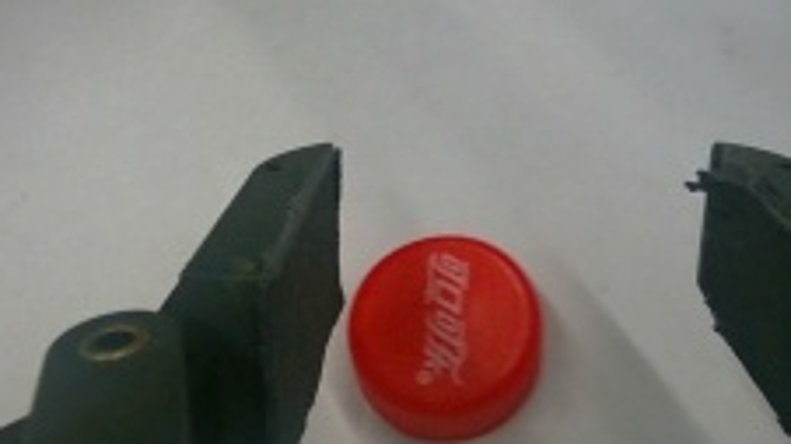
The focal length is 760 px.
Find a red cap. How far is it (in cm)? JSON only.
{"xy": [446, 333], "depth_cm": 11.5}
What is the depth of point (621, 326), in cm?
12.4
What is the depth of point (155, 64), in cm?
16.6
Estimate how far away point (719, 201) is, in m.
0.090
